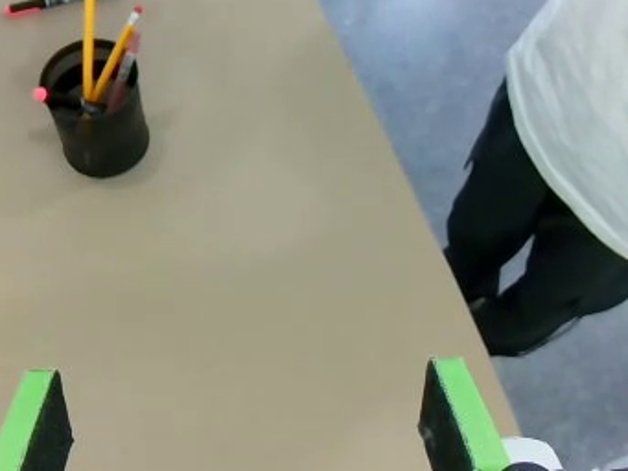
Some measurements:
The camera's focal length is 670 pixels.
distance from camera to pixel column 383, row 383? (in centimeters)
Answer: 53.3
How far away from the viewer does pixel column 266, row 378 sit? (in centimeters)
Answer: 52.4
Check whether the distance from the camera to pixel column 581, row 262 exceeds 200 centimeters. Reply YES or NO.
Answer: NO
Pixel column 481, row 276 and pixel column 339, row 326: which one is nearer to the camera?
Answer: pixel column 339, row 326
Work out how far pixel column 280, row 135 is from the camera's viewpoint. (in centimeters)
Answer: 61.6
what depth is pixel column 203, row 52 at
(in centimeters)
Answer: 64.7
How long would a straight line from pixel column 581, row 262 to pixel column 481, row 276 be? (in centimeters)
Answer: 35.9
